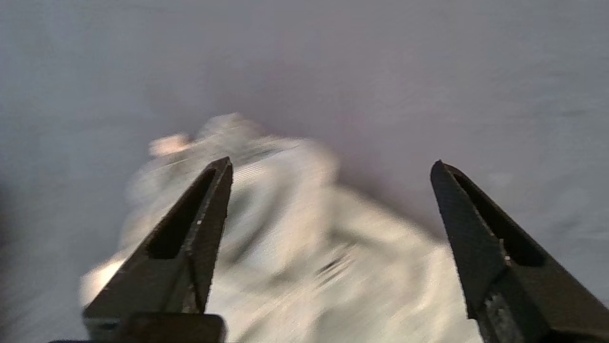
1. Which is closer to the camera if you compare the spot at pixel (484, 73) and the spot at pixel (334, 234)?
[1] the spot at pixel (334, 234)
[2] the spot at pixel (484, 73)
[1]
2. How far does the spot at pixel (153, 70) lie from the point of view of this shot?
[1] 31.9 centimetres
[2] 20.0 centimetres
[1]
3. Find the distance between the spot at pixel (593, 277) and the camera.
[1] 28.6 centimetres
[2] 14.7 centimetres
[3] 108.4 centimetres
[4] 55.7 centimetres
[1]
4. Find the depth of the spot at pixel (522, 146).
[1] 30.7 centimetres
[2] 57.3 centimetres
[1]
5. Say the depth of the spot at pixel (128, 130).
[1] 53.3 centimetres
[2] 31.4 centimetres
[3] 90.6 centimetres
[2]
6. dist the spot at pixel (484, 73) to the spot at pixel (522, 146)?
[1] 14.3 centimetres
[2] 8.4 centimetres
[3] 41.0 centimetres
[4] 24.2 centimetres
[2]
